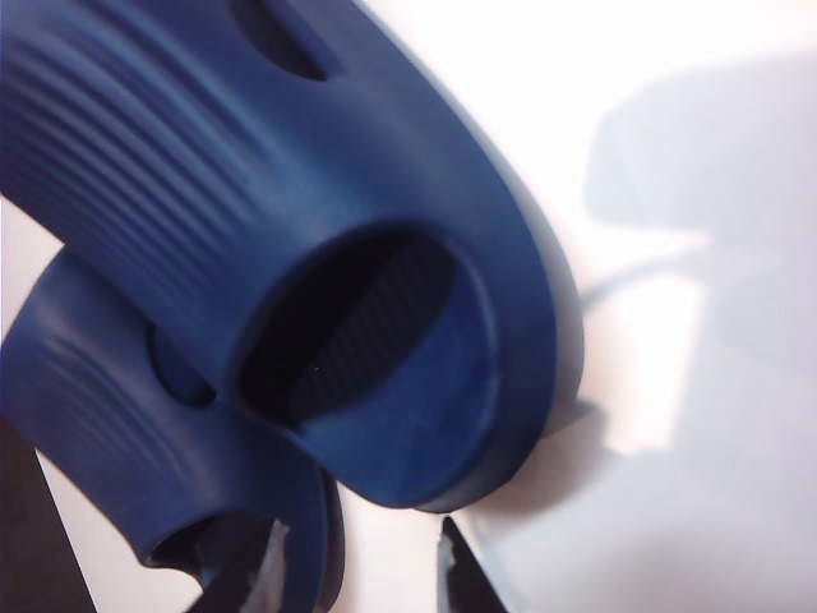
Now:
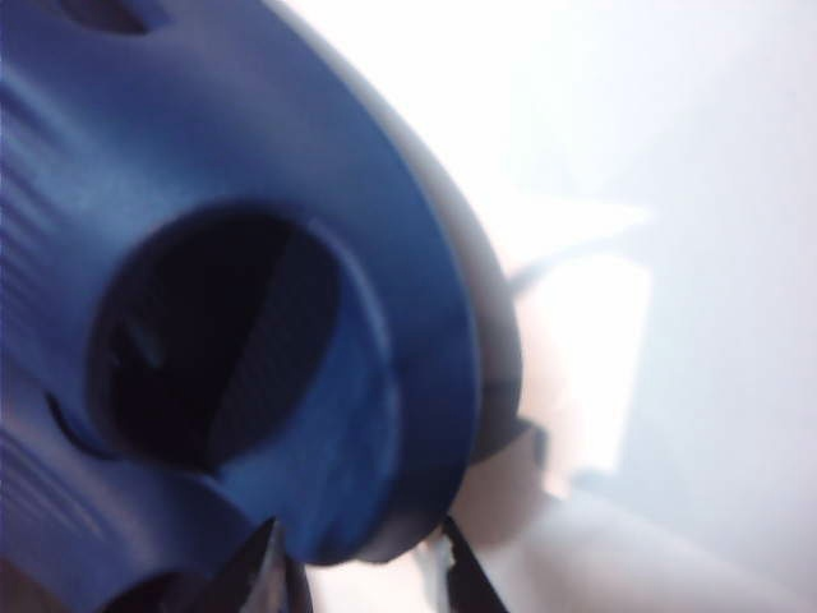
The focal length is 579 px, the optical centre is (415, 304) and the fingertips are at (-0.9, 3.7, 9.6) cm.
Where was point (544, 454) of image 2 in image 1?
[603, 431]
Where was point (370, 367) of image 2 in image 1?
[474, 356]
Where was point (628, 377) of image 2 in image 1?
[680, 376]
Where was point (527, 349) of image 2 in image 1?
[593, 347]
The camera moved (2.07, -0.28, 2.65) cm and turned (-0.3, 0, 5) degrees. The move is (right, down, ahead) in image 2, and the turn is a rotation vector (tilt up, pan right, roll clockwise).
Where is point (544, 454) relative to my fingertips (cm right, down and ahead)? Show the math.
In image 1: (603, 431)
Lens distortion: small
Corrected for the turn = (603, 431) rotated by (0.3, 0, -5) degrees = (613, 411)
Parallax in x = 613 - 544 = 69 px
Pixels from centre = 613 - 415 = 198 px
Depth = (focal length · move right - pixels from centre · move ahead) / parallax = (579 · 2.07 - 198 · 2.65) / 69 = (1198.53 - 524.7) / 69 = 673.83 / 69 = 9.8 cm
Right of the camera = (x - centre x) · depth / focal length = (544 - 415) · 9.8 / 579 = 2.2 cm
Down from the camera = (y - centre y) · depth / focal length = (454 - 304) · 9.8 / 579 = 2.5 cm
From the fingertips = (right, down, depth) - fingertips = (2.2, 2.5, 9.8) - (-0.9, 3.7, 9.6) = (3.1, -1.2, 0.2) cm
Would the fingertips close on that exact spot? maybe
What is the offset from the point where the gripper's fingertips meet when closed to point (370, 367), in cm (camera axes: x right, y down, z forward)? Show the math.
In image 1: (474, 356)
Lens distortion: small
Corrected for the turn = (474, 356) rotated by (0.3, 0, -5) degrees = (478, 348)
Parallax in x = 478 - 370 = 108 px
Pixels from centre = 478 - 415 = 63 px
Depth = (focal length · move right - pixels from centre · move ahead) / parallax = (579 · 2.07 - 63 · 2.65) / 108 = (1198.53 - 166.95) / 108 = 1031.58 / 108 = 9.6 cm
Right of the camera = (x - centre x) · depth / focal length = (370 - 415) · 9.6 / 579 = -0.7 cm
Down from the camera = (y - centre y) · depth / focal length = (367 - 304) · 9.6 / 579 = 1.0 cm
From the fingertips = (right, down, depth) - fingertips = (-0.7, 1.0, 9.6) - (-0.9, 3.7, 9.6) = (0.2, -2.7, 0.0) cm
Would the fingertips close on that exact spot? no
